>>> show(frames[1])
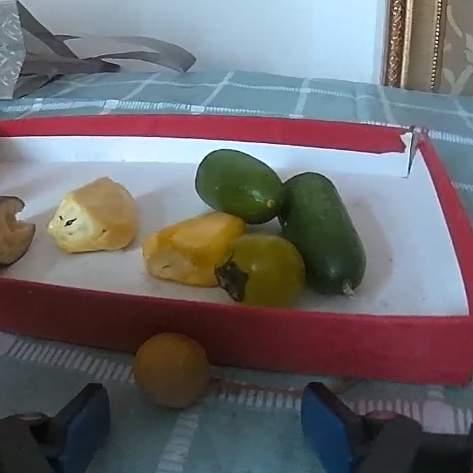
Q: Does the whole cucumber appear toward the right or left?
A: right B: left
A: A
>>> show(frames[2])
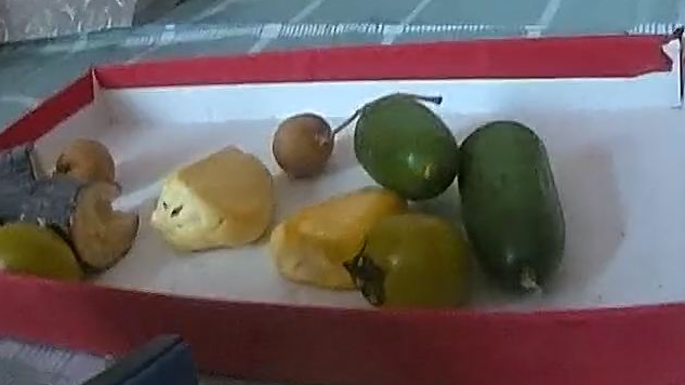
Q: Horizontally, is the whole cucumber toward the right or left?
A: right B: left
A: A
